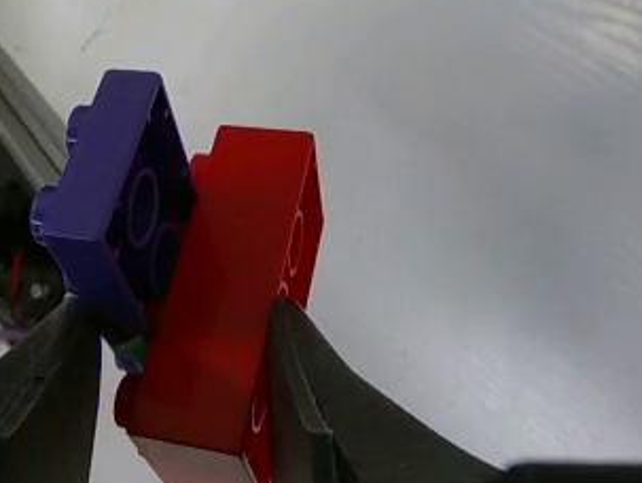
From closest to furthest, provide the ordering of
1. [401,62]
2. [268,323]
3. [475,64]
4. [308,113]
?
1. [268,323]
2. [475,64]
3. [401,62]
4. [308,113]

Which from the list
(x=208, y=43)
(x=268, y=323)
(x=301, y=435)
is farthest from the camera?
(x=208, y=43)

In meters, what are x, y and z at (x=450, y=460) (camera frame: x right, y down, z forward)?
(0.011, 0.020, 0.078)

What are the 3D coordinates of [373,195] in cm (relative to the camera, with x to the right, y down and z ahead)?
(2.3, -2.1, 38.2)

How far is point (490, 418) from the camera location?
33.3 centimetres

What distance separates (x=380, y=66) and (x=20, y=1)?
40.2cm

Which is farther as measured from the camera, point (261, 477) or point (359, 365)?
point (359, 365)

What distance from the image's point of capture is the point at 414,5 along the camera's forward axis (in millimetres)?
374

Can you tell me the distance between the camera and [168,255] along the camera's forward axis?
5.53 inches

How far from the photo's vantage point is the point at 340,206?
39.5 centimetres

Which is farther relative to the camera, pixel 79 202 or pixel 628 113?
pixel 628 113

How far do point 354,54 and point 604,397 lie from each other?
18.8 cm

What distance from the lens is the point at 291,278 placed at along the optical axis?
0.150 m

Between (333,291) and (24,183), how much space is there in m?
0.312

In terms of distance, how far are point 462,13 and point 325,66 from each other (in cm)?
7.9

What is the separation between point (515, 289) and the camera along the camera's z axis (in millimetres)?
330

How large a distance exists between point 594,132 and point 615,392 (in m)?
0.092

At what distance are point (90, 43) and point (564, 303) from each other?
1.281ft

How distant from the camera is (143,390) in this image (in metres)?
0.132

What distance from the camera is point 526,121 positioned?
33.2cm

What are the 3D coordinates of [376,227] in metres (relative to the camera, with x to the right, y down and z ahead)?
(0.024, -0.006, 0.379)

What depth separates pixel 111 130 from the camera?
0.395ft

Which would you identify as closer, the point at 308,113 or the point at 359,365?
the point at 359,365
